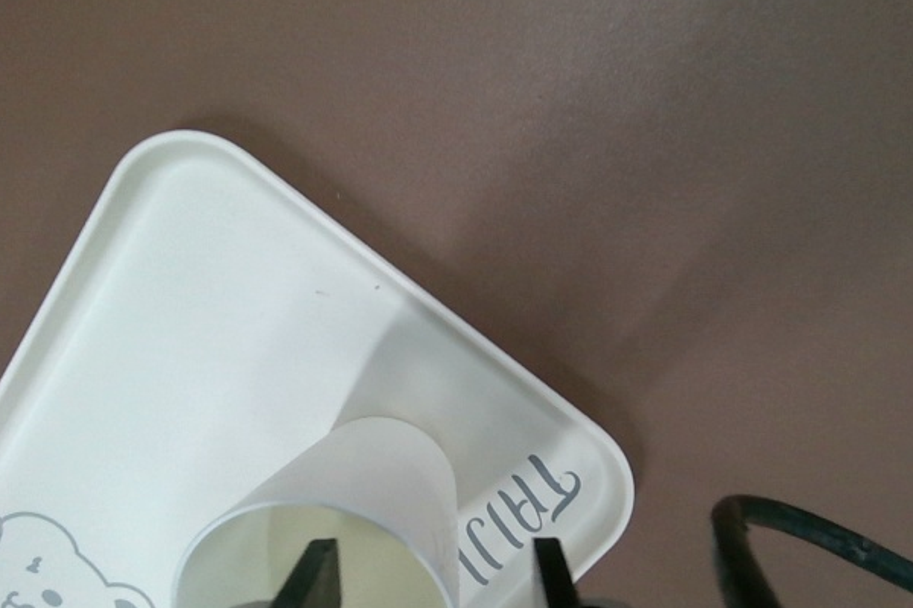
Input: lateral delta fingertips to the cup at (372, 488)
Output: 16 millimetres left
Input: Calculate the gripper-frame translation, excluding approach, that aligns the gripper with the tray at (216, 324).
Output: 84 millimetres left, 63 millimetres up
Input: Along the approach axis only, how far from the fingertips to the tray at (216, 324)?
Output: 64 millimetres
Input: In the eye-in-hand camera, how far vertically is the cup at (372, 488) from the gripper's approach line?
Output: 22 millimetres up
